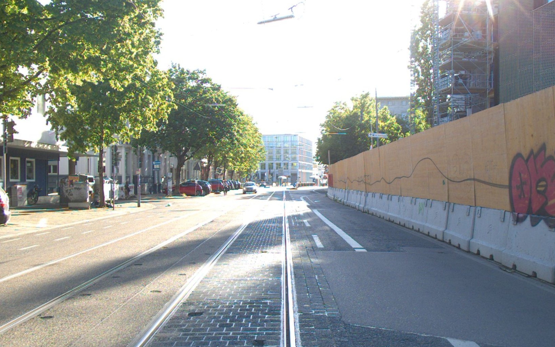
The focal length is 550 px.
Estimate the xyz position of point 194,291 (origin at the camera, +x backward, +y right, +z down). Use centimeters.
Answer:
(-776, -117, 159)

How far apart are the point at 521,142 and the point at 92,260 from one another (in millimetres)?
8470

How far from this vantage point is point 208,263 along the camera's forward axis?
1045 centimetres

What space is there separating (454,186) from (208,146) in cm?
5397

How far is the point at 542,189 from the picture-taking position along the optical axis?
9.17 metres

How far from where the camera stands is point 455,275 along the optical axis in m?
9.30

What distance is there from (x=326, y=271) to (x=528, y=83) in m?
34.5

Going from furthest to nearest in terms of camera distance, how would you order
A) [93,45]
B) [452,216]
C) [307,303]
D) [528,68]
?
1. [528,68]
2. [93,45]
3. [452,216]
4. [307,303]

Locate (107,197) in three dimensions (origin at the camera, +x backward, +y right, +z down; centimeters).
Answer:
(-3447, -1055, 142)

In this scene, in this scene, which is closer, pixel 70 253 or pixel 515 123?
pixel 515 123

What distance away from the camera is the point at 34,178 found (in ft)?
110

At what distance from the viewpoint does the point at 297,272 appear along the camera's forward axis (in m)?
9.04

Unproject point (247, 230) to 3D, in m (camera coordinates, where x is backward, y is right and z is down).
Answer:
(-17.35, -0.96, 1.70)

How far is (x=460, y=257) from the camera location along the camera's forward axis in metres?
11.5

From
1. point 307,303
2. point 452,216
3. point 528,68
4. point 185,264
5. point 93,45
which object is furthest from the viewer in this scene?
point 528,68

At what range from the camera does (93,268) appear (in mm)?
9888

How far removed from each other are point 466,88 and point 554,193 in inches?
1443

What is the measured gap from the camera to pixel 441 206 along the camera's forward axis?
599 inches

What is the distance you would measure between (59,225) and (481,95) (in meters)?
36.2

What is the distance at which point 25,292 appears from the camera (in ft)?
25.9

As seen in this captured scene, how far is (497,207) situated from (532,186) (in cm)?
180

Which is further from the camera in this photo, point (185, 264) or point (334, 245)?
point (334, 245)

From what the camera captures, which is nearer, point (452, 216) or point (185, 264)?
point (185, 264)
